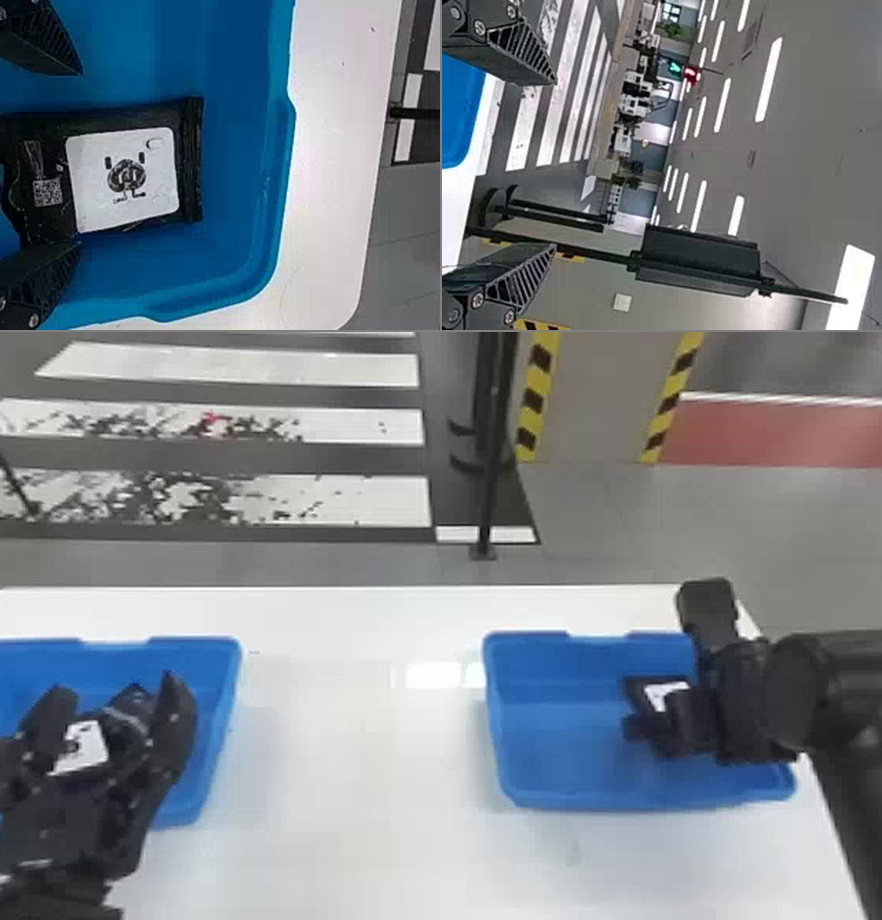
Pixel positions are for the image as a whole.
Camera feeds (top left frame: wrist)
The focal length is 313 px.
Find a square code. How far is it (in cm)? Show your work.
Position in the image: (48, 193)
Edges: (46, 179), (49, 206)
Span in pixels = sqrt((49 - 46)**2 + (206 - 179)**2) = 27 px
Actual span ~ 1.4 cm
Distance from the camera = focal length * actual span / span in pixels = 313 * 1.4 / 27 = 16.2 cm
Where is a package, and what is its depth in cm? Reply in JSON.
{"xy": [58, 165], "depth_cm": 16.7}
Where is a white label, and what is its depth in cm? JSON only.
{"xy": [125, 180], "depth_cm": 18.5}
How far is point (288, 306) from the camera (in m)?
0.307
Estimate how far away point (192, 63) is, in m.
0.219
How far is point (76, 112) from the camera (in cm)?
18.8
